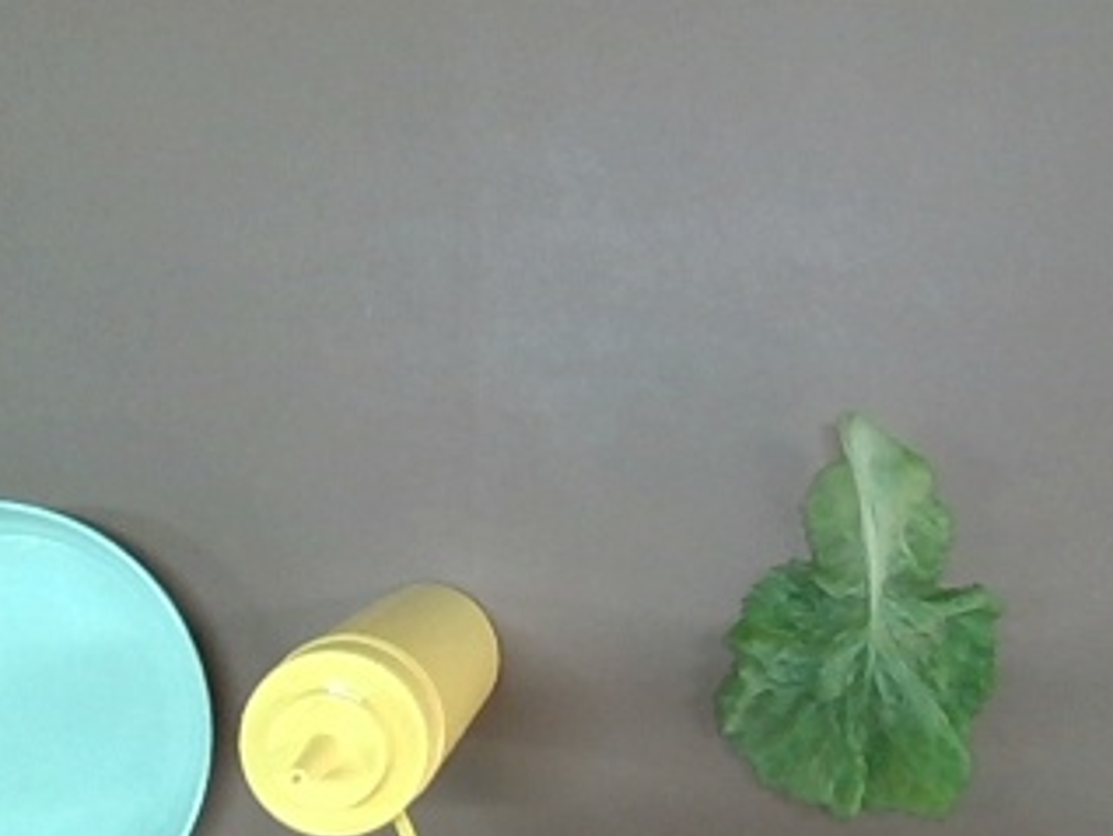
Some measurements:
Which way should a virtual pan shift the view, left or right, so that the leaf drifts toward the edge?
left
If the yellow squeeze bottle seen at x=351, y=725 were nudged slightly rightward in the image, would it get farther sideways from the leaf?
no
